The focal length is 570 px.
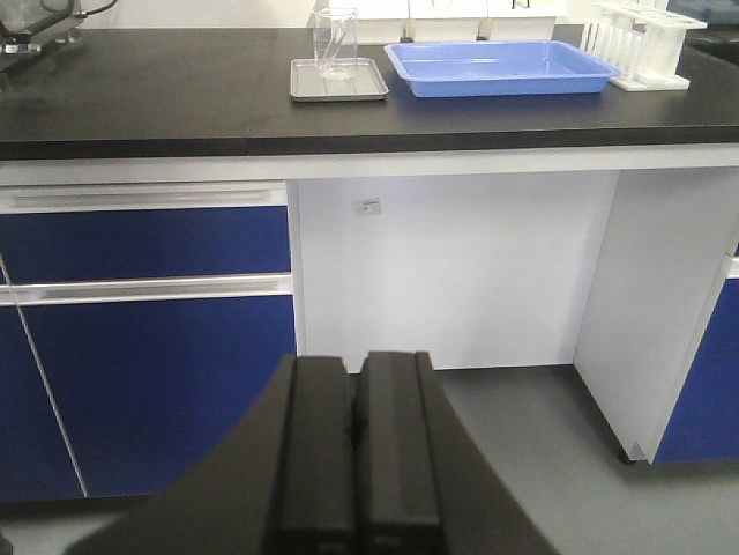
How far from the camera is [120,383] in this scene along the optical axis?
87.5 cm

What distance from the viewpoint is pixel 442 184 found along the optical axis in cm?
112.3

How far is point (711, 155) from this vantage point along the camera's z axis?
0.735 metres

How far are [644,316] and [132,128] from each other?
924mm

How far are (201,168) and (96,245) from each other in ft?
0.637

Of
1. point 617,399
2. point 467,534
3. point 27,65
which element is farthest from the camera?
point 617,399

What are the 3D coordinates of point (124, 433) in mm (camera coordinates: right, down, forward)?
(-375, 293, 923)

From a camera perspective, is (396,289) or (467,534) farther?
(396,289)

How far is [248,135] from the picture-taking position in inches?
27.53

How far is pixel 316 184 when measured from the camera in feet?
3.657

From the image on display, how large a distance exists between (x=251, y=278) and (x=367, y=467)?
2.451ft

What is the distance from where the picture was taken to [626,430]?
3.691 ft

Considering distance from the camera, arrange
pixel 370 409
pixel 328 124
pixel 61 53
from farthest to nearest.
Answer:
pixel 61 53
pixel 328 124
pixel 370 409

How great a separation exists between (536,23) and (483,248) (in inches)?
18.22

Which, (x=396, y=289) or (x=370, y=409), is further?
(x=396, y=289)

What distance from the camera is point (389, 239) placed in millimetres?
1174

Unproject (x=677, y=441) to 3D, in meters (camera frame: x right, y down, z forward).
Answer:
(0.575, 0.341, 1.029)

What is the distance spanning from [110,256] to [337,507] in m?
0.783

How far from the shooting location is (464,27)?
1157mm

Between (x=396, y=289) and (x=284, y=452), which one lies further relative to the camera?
(x=396, y=289)

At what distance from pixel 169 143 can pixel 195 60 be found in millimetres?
408

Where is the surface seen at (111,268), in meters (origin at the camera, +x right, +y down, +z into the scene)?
(-0.340, 0.025, 0.793)

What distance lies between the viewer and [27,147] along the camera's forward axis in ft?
2.263
